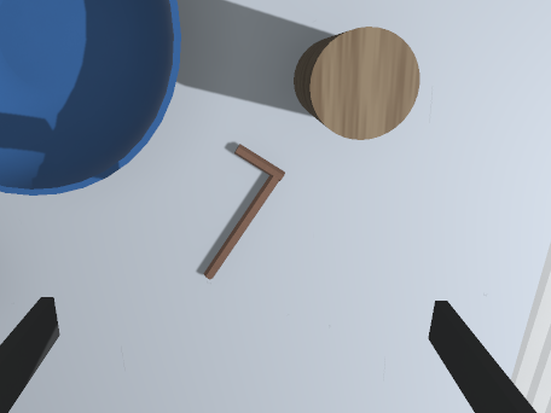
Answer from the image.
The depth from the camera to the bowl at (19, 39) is 19.9 cm.
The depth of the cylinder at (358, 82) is 16.1 cm.
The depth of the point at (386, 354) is 27.9 cm.
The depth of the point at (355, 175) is 23.8 cm.
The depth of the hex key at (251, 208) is 23.4 cm.
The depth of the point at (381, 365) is 28.2 cm.
